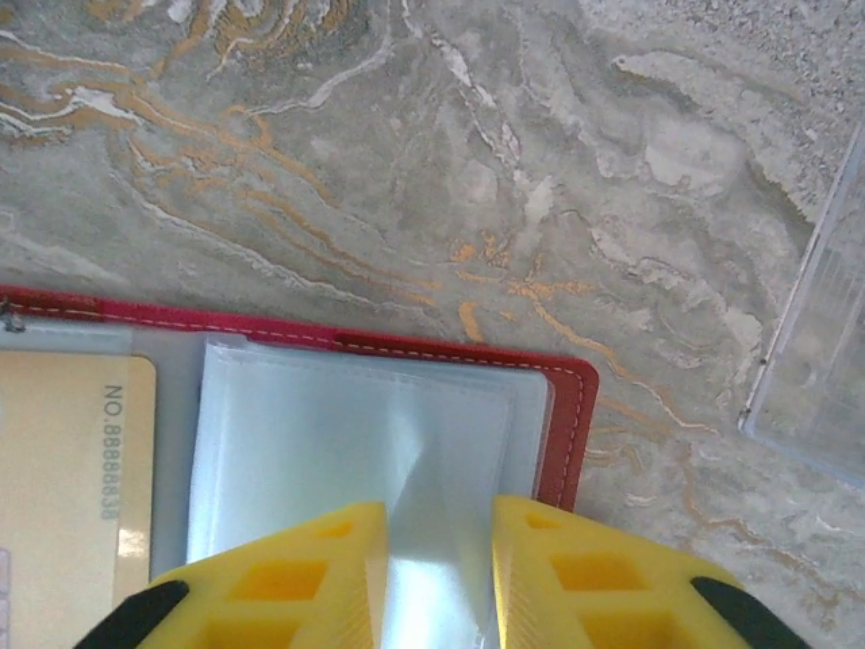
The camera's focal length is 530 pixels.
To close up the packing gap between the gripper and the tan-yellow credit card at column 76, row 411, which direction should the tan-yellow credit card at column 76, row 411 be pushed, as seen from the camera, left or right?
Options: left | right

right

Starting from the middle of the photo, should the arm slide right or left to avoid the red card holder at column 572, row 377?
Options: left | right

left

